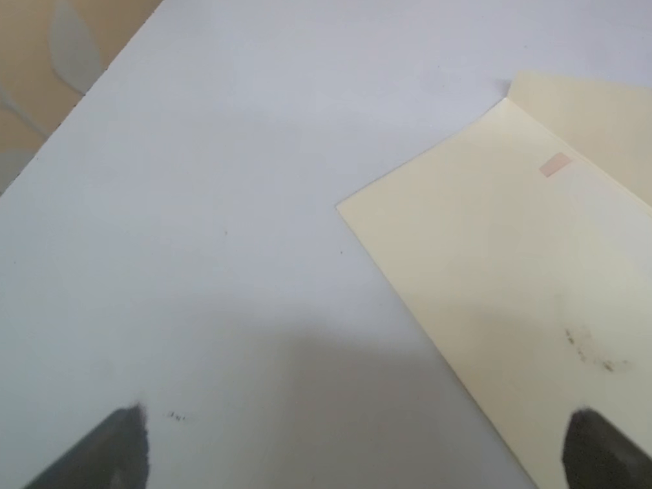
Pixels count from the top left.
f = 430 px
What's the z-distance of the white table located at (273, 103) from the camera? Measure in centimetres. about 26.8 cm
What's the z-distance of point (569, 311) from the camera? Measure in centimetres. about 16.7 cm
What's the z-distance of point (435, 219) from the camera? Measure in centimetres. about 20.0 cm
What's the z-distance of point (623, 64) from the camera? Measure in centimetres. about 22.3 cm
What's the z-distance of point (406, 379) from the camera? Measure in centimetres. about 17.1 cm
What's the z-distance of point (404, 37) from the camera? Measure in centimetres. about 27.4 cm
